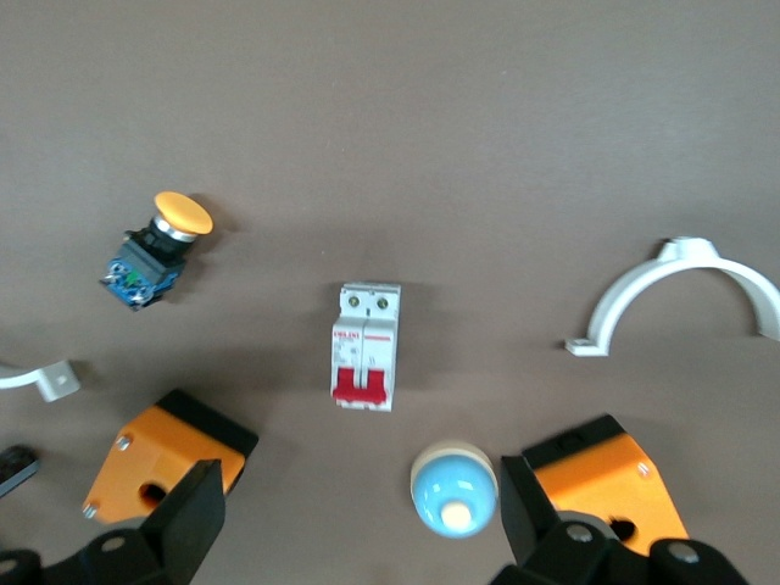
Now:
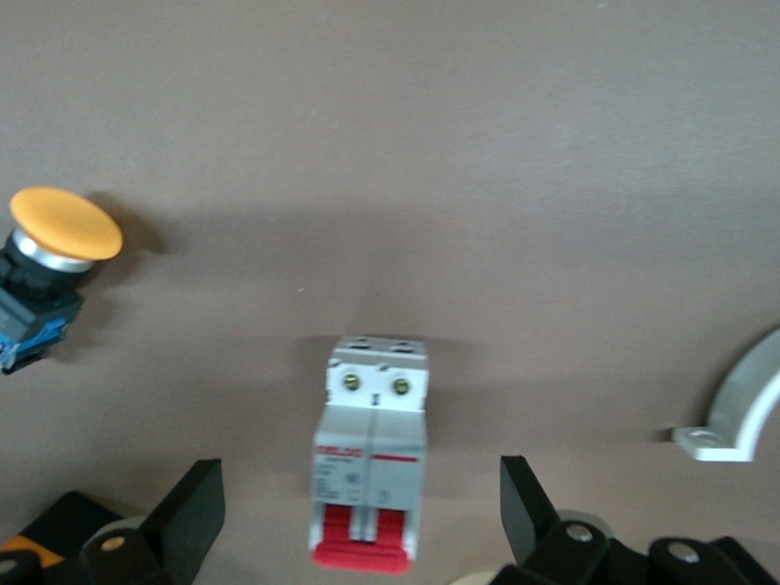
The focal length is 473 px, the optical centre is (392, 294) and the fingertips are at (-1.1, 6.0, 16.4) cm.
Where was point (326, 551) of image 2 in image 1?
[340, 392]
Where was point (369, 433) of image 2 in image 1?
[363, 325]
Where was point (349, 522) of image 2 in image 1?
[352, 377]
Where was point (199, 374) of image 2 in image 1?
[259, 308]
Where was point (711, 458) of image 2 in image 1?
[582, 354]
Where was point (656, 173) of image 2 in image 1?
[544, 174]
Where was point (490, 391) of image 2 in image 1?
[444, 316]
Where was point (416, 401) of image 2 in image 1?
[391, 312]
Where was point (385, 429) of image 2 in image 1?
[372, 324]
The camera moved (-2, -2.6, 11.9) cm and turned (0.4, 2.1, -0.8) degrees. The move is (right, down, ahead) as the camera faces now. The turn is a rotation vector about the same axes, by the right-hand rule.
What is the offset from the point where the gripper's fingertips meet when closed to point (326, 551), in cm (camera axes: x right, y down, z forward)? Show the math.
In image 1: (340, 392)
Lens distortion: small
With the camera's turn undone = (340, 392) rotated by (-0.4, -2.1, 0.8) degrees = (321, 395)
Parallax in y = 395 − 551 = -156 px
Pixels from centre = 395 − 294 = 101 px
Depth = (focal length × move down − pixels from centre × move ahead) ÷ parallax = (473 × (-2.6) − 101 × 11.9) ÷ (-156) = (-1229.8 − 1201.9) ÷ (-156) = -2431.7 ÷ (-156) = 15.6 cm
Right of the camera = (x − centre x) × depth ÷ focal length = (326 − 392) × 15.6 ÷ 473 = -2.2 cm
Down from the camera = (y − centre y) × depth ÷ focal length = (551 − 294) × 15.6 ÷ 473 = 8.5 cm
Offset = (right, down, depth) − fingertips = (-2.2, 8.5, 15.6) − (-1.1, 6.0, 16.4) = (-1.1, 2.5, -0.8) cm
Between the fingers? no
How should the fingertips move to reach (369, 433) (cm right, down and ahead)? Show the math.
In image 1: (363, 325)
Lens distortion: small
With the camera's turn undone = (363, 325) rotated by (-0.4, -2.1, 0.8) degrees = (345, 328)
Parallax in y = 328 − 433 = -105 px
Pixels from centre = 328 − 294 = 34 px
Depth = (focal length × move down − pixels from centre × move ahead) ÷ parallax = (473 × (-2.6) − 34 × 11.9) ÷ (-105) = (-1229.8 − 404.6) ÷ (-105) = -1634.4 ÷ (-105) = 15.6 cm
Right of the camera = (x − centre x) × depth ÷ focal length = (369 − 392) × 15.6 ÷ 473 = -0.8 cm
Down from the camera = (y − centre y) × depth ÷ focal length = (433 − 294) × 15.6 ÷ 473 = 4.6 cm
Offset = (right, down, depth) − fingertips = (-0.8, 4.6, 15.6) − (-1.1, 6.0, 16.4) = (0.3, -1.4, -0.8) cm
Between the fingers? maybe
